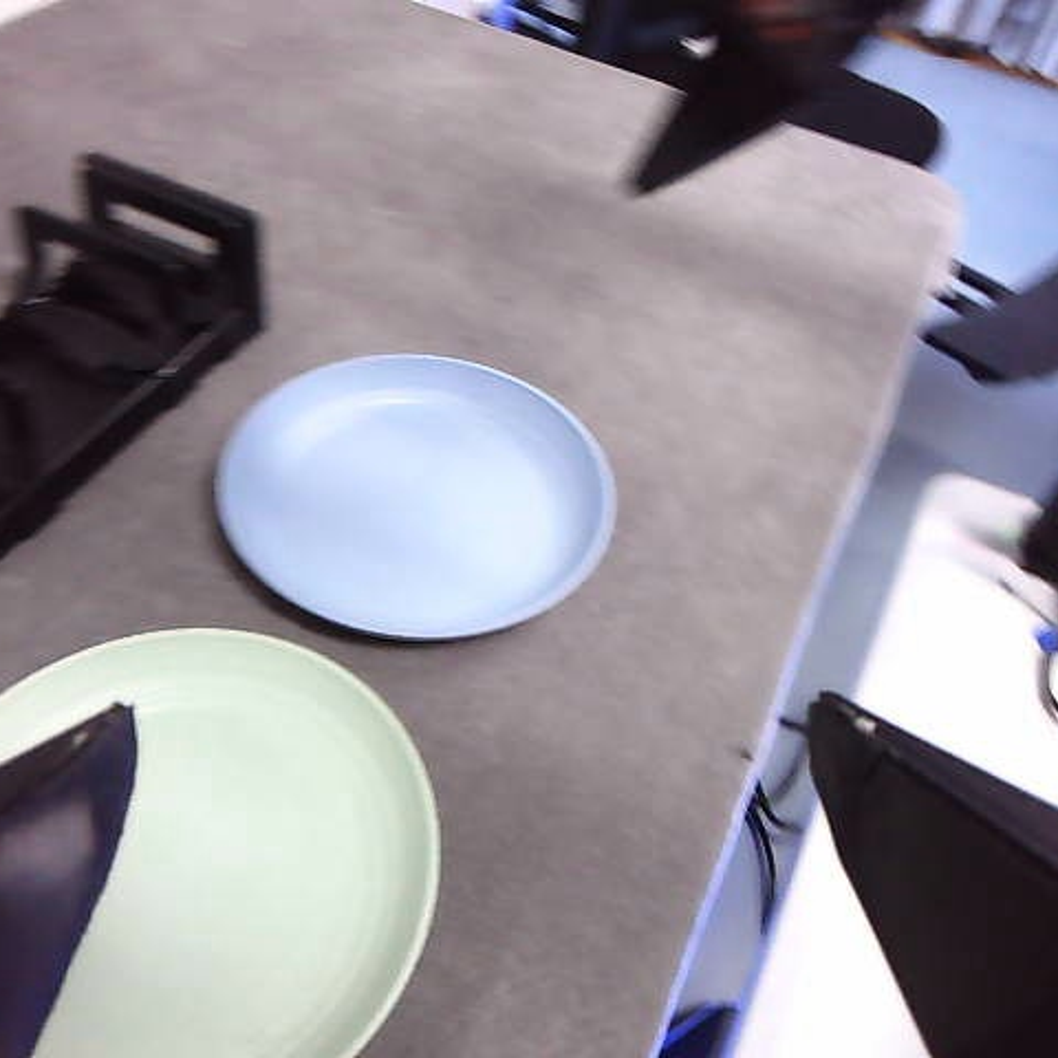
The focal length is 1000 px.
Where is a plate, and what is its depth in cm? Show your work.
Position in the image: (417, 497)
Opposite edges: (217, 497), (613, 497)
Size in the image = 613 − 217 = 396 px
Real size ≈ 20.3 cm
Distance from the camera = focal length × real size / size in the image = 1000 × 20.3 / 396 = 51.3 cm
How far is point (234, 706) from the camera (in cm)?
43.4
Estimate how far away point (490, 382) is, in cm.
57.6
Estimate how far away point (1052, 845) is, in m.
0.090
